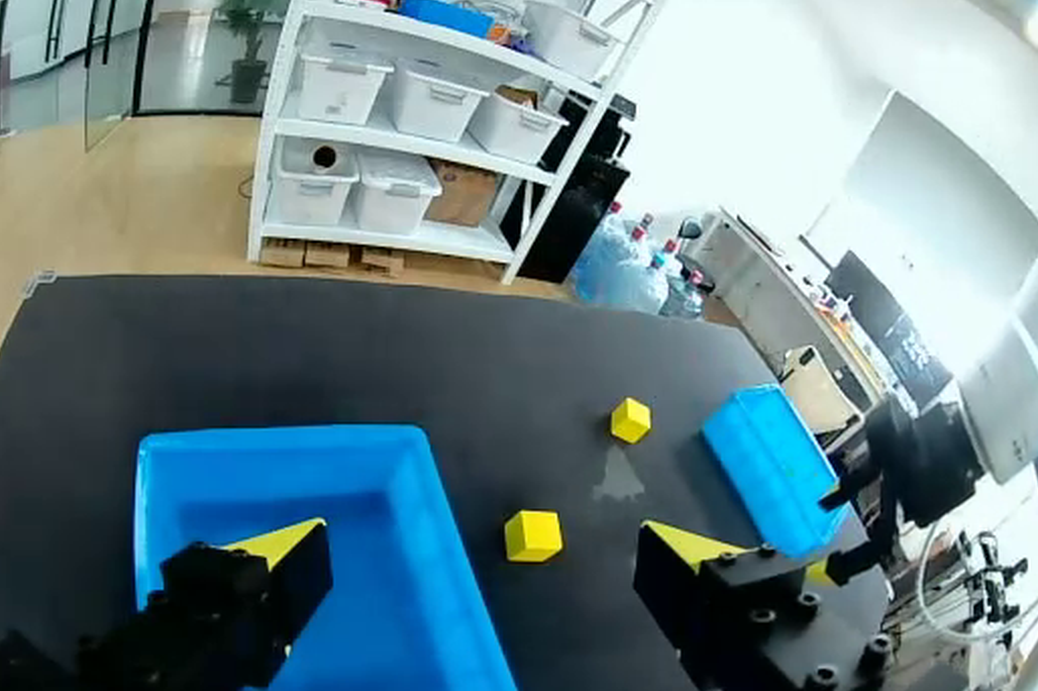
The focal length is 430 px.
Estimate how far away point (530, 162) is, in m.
1.474
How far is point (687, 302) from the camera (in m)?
1.702
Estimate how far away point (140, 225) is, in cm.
128.3
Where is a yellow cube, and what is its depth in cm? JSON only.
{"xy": [532, 534], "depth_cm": 28.3}
